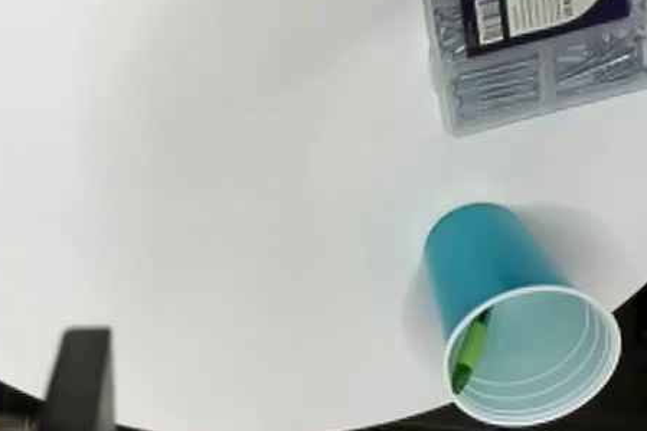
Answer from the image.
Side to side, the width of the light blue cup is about 8.4 cm.
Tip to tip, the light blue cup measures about 12.5 cm.
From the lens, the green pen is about 59.8 cm away.
